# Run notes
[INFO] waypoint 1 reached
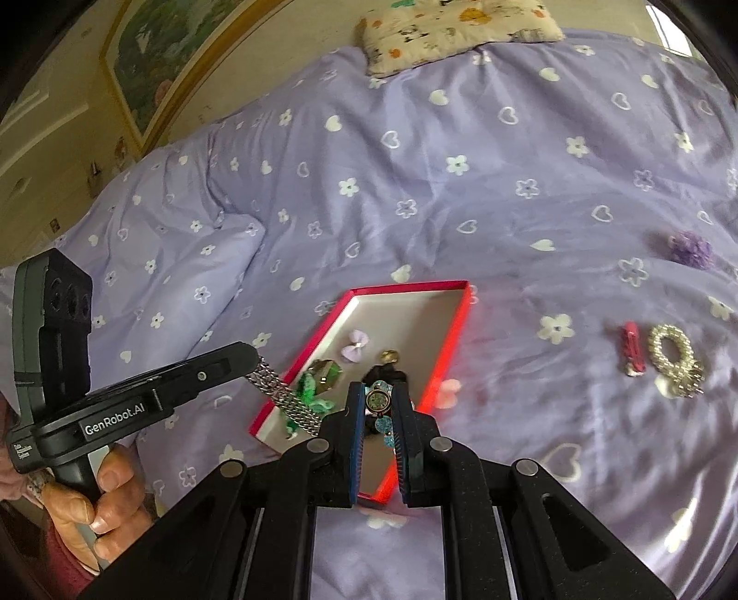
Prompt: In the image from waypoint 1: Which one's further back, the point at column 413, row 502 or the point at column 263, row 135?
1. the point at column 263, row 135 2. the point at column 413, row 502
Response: 1

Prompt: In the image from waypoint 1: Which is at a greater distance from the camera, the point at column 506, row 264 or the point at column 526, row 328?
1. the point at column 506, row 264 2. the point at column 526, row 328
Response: 1

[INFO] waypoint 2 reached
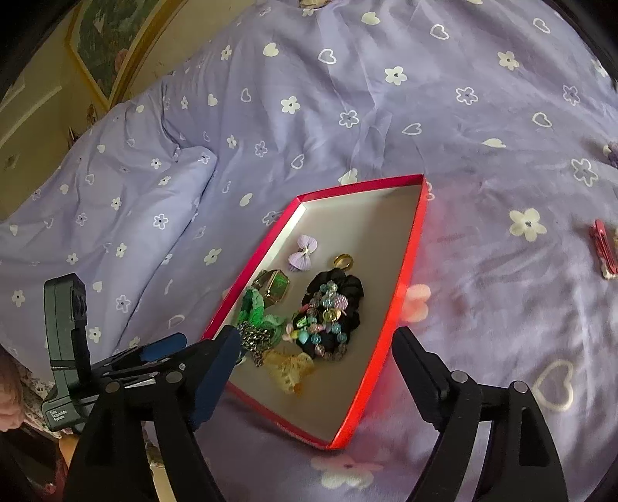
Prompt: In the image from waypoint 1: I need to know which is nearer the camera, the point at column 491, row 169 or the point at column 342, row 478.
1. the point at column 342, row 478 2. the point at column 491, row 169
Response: 1

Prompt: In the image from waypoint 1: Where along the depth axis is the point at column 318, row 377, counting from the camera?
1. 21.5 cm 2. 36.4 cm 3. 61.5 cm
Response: 2

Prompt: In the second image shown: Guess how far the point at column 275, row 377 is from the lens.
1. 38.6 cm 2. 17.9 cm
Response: 2

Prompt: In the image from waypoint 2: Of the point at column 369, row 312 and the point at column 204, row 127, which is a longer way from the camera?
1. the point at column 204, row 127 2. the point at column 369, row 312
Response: 1

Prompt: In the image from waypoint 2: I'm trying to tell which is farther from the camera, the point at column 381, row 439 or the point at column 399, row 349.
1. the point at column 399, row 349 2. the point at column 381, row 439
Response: 2

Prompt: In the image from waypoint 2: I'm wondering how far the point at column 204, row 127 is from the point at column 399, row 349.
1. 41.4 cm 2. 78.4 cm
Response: 2

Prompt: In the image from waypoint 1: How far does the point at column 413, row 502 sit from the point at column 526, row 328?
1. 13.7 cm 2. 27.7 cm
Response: 2

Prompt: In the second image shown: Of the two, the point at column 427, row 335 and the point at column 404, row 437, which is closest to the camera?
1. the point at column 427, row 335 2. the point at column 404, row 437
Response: 2

